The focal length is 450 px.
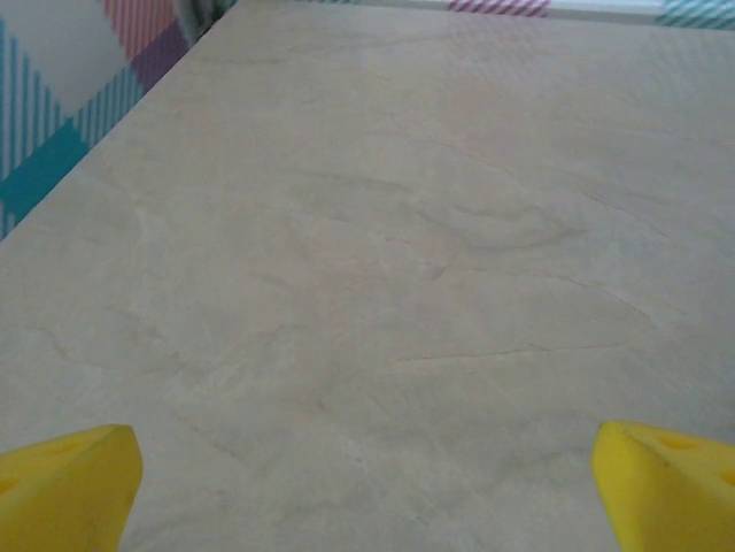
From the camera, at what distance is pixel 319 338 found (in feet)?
0.71

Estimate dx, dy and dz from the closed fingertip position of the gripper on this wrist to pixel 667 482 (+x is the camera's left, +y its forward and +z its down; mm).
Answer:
(-49, -21, -2)

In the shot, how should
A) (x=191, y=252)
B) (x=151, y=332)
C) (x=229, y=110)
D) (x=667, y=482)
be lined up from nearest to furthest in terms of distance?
(x=667, y=482) → (x=151, y=332) → (x=191, y=252) → (x=229, y=110)

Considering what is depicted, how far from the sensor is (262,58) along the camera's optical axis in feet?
1.23

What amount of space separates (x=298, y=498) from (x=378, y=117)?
0.24 metres

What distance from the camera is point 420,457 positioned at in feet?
0.59

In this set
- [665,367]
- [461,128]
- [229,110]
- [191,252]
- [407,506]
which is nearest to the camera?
[407,506]

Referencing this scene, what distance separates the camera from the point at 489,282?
227 millimetres

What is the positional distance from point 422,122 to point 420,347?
0.558 ft

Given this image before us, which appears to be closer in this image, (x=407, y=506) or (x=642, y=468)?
(x=642, y=468)

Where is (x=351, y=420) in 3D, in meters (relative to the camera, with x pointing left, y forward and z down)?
(0.004, 0.191, 0.061)

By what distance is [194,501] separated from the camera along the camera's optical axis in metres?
0.18

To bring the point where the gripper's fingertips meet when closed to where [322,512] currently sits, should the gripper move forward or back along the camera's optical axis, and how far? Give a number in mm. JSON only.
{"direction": "forward", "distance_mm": 79}

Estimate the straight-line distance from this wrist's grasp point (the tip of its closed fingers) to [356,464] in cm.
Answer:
9.7

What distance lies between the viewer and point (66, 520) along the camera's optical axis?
0.07m

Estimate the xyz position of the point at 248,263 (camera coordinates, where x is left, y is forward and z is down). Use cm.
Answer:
(6.1, 24.6, -0.7)

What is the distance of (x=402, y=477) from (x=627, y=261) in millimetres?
156

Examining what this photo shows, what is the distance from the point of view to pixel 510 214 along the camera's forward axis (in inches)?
9.93

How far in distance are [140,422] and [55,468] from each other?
140mm

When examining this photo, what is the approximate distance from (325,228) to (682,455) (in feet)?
0.68

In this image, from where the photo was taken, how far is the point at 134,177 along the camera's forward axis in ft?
0.97

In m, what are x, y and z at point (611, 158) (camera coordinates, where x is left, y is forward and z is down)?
(-0.153, 0.273, -0.073)

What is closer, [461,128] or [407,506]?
[407,506]

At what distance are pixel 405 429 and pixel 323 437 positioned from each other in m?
0.04

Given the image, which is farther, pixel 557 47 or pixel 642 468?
pixel 557 47

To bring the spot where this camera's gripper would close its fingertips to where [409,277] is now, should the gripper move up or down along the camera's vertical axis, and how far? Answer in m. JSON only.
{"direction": "up", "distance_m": 0.035}

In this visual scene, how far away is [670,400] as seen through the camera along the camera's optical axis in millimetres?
186
